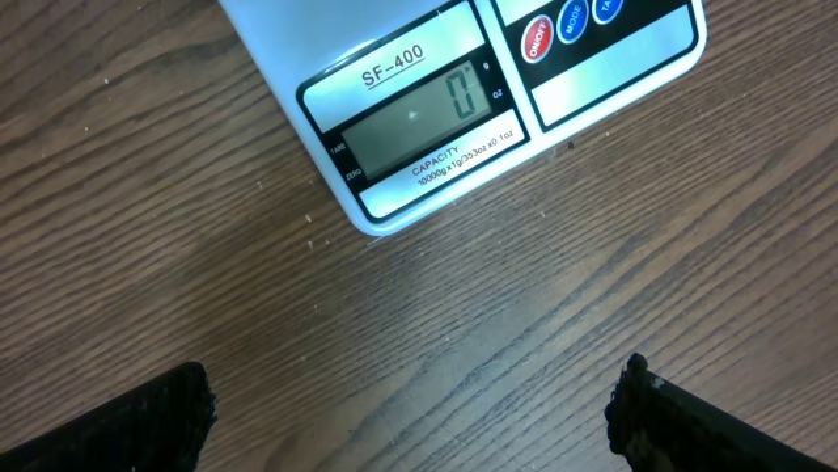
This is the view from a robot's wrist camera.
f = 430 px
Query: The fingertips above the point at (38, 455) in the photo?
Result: yes
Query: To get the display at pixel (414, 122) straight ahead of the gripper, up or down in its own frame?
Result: up
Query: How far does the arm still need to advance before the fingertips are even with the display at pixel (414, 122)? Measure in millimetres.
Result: approximately 82 mm
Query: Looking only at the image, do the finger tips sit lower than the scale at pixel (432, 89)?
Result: yes
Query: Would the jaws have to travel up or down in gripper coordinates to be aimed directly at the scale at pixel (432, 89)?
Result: up
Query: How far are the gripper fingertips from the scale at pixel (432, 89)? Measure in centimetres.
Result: approximately 10.0 cm
